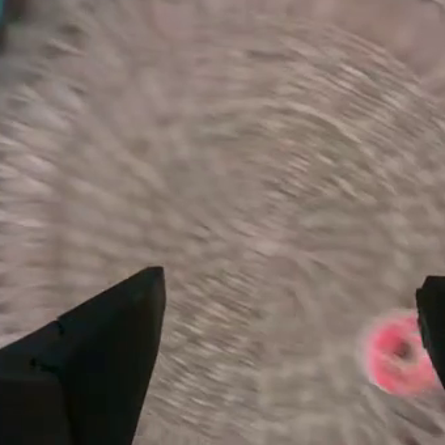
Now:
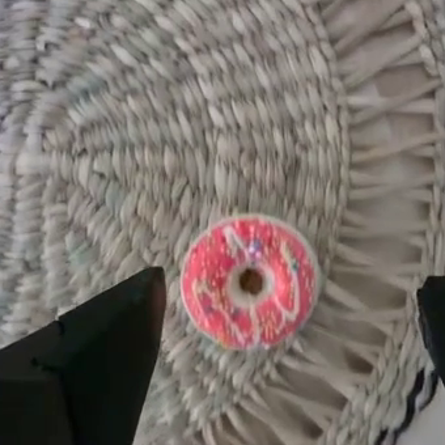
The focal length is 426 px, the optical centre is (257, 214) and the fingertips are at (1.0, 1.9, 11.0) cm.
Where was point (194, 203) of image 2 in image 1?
[379, 296]
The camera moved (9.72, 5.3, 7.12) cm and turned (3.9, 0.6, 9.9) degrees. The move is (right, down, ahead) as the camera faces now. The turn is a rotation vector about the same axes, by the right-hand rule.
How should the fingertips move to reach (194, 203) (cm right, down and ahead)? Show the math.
Same point in image 1: (379, 296)
Lens distortion: small
With the camera's turn undone = (379, 296) rotated by (-3.9, -0.6, -9.9) degrees = (391, 304)
Disparity in x = 391 - 194 = 197 px
Pixels from centre = 391 - 257 = 134 px
Depth = (focal length × move right - pixels from centre × move ahead) / disparity = (426 × 9.72 - 134 × 7.12) / 197 = (4140.72 - 954.08) / 197 = 3186.64 / 197 = 16.2 cm
Right of the camera = (x - centre x) × depth / focal length = (194 - 257) × 16.2 / 426 = -2.4 cm
Down from the camera = (y - centre y) × depth / focal length = (203 - 214) × 16.2 / 426 = -0.4 cm
Offset = (right, down, depth) - fingertips = (-2.4, -0.4, 16.2) - (1.0, 1.9, 11.0) = (-3.4, -2.3, 5.2) cm
Between the fingers? no
